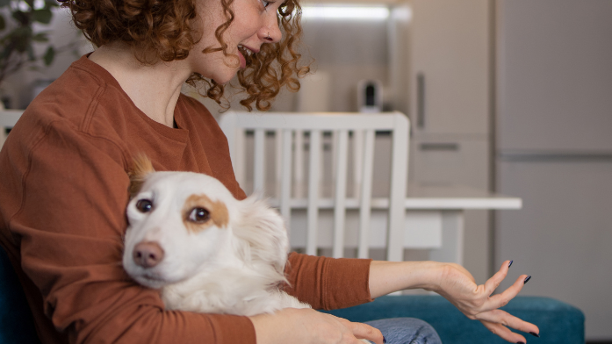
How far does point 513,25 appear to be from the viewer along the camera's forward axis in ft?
12.8

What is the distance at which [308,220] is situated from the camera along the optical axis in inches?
86.1

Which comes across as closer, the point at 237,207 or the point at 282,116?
the point at 237,207

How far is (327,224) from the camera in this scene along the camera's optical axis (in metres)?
2.44

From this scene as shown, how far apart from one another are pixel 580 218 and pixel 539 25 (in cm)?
104

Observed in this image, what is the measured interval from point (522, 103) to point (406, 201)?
74.9 inches

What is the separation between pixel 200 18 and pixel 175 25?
3.1 inches

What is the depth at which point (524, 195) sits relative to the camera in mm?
3970

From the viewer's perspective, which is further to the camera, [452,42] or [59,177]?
[452,42]

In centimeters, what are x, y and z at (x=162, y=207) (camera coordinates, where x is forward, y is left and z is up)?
(83, 16, -4)

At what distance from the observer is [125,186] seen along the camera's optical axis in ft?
2.88

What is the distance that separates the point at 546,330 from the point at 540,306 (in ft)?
0.17

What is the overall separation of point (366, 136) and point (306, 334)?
4.27 feet

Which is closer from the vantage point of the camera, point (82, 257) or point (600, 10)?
point (82, 257)

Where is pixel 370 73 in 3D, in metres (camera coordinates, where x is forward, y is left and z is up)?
(4.60, -0.39, 0.60)

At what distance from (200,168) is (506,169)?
10.0 ft

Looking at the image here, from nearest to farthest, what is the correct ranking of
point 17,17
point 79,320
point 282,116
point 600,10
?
point 79,320
point 282,116
point 17,17
point 600,10

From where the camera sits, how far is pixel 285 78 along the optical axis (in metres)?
1.44

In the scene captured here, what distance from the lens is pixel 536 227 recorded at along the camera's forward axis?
397 centimetres

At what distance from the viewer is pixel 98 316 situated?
2.61 ft

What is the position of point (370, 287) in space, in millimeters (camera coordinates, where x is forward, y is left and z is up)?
(1203, -103, -184)

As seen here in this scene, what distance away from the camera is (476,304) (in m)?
1.15

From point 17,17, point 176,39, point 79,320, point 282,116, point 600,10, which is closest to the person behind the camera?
point 79,320
